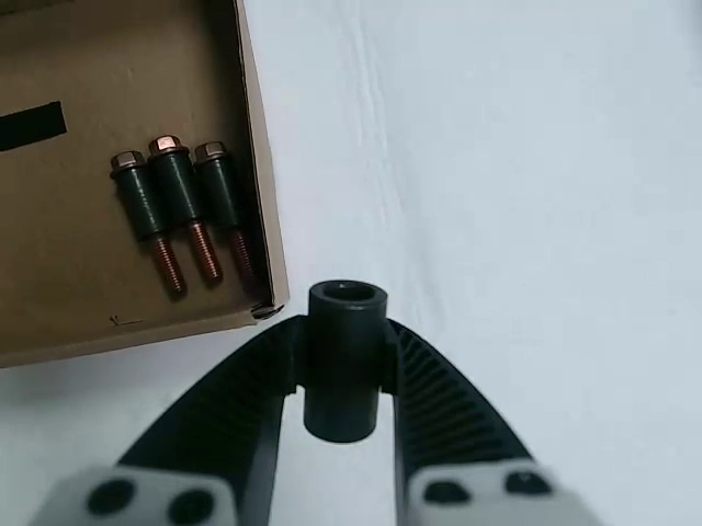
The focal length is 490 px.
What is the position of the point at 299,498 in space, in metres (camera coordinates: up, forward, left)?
(-0.119, 0.250, 0.030)

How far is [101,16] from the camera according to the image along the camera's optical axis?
0.830ft

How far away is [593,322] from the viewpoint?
0.804 ft

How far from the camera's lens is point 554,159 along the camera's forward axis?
0.25 meters

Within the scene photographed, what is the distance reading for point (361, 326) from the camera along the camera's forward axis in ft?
0.41

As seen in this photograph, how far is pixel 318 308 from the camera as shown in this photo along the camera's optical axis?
12.8 centimetres

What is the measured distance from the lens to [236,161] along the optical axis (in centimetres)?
24.9

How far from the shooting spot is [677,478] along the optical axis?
24.3cm

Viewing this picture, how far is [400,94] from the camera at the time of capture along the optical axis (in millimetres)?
250

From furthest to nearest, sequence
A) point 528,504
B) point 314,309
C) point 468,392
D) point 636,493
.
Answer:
point 636,493
point 314,309
point 468,392
point 528,504

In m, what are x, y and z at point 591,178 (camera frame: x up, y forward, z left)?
(0.042, 0.246, -0.114)

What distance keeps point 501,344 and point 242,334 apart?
0.428 feet

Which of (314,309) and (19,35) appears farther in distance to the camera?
(19,35)

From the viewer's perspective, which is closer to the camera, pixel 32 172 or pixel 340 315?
pixel 340 315

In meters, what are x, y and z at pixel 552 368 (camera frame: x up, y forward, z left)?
(-0.052, 0.246, -0.095)

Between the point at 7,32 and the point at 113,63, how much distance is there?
62mm

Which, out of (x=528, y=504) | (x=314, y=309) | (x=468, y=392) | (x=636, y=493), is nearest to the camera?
(x=528, y=504)

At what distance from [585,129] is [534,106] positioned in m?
0.03

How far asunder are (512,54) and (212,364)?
0.22 m

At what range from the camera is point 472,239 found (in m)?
0.25

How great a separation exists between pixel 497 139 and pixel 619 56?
2.84 inches

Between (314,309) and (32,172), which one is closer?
(314,309)

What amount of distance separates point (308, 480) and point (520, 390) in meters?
0.12
